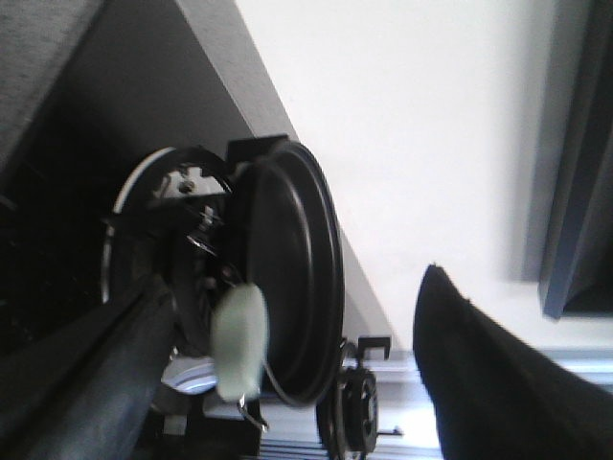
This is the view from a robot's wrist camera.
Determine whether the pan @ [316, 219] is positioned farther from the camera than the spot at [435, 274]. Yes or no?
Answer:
Yes.
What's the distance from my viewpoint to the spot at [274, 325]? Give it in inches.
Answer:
About 12.2 inches from the camera.
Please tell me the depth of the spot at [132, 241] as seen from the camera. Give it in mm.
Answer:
The camera is 251 millimeters from the spot at [132, 241].
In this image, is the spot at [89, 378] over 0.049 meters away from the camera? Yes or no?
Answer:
Yes.
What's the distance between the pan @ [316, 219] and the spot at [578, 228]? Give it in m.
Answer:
Looks like 0.397 meters.
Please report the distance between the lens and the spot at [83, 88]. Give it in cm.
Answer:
About 24.9 centimeters.
